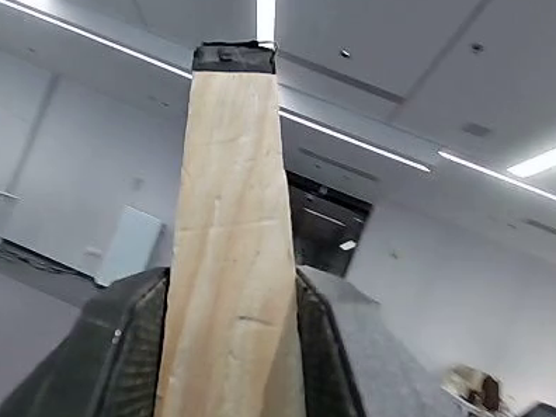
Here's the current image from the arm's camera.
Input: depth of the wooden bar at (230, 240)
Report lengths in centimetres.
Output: Looks like 9.5 centimetres.
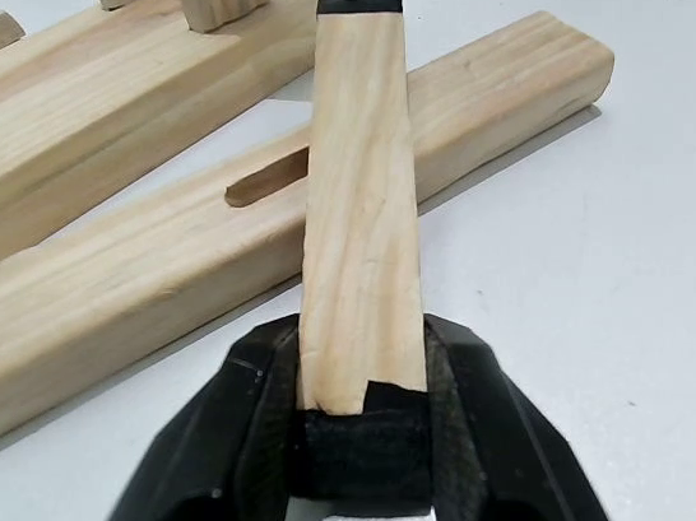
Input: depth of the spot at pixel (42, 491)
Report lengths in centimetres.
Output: Looks like 8.3 centimetres.
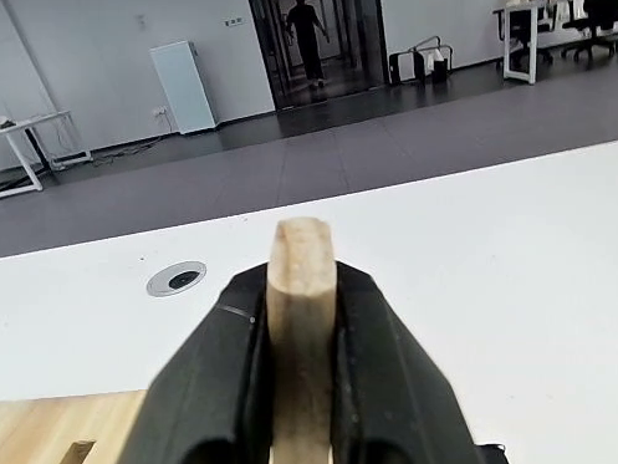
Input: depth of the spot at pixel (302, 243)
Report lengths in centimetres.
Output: Looks like 7.8 centimetres.
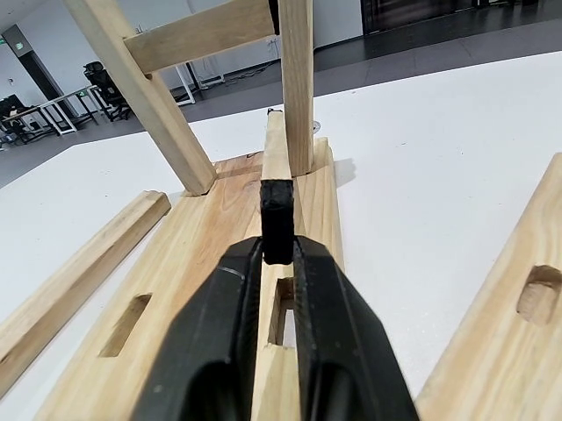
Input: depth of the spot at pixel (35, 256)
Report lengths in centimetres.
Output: Looks like 29.0 centimetres.
